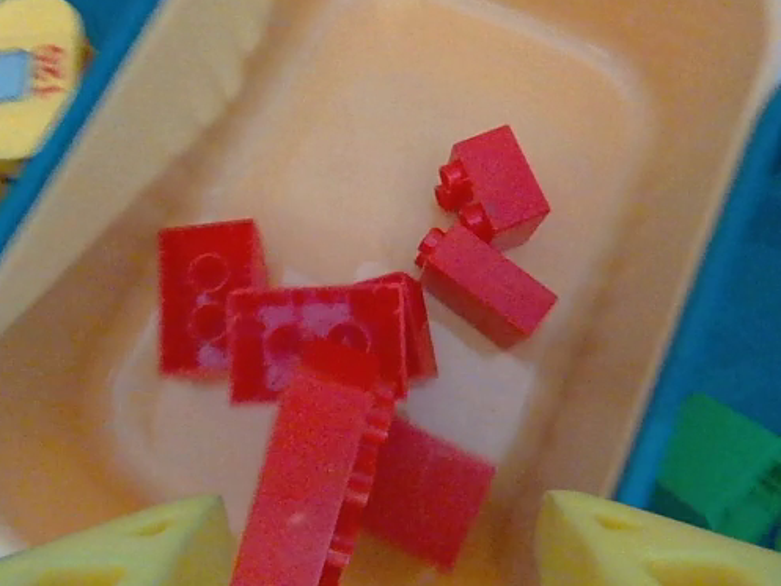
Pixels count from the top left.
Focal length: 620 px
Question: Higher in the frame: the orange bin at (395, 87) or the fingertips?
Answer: the orange bin at (395, 87)

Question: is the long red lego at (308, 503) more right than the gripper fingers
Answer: no

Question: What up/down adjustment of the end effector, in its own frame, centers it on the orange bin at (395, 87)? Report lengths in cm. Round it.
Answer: up 4cm

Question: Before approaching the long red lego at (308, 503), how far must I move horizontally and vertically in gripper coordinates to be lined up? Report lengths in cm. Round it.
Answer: left 2cm, then down 3cm

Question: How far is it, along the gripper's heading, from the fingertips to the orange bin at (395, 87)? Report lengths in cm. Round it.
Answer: 17cm

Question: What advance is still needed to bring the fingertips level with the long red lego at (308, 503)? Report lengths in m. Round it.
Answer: 0.04m

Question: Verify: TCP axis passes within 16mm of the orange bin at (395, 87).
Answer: no

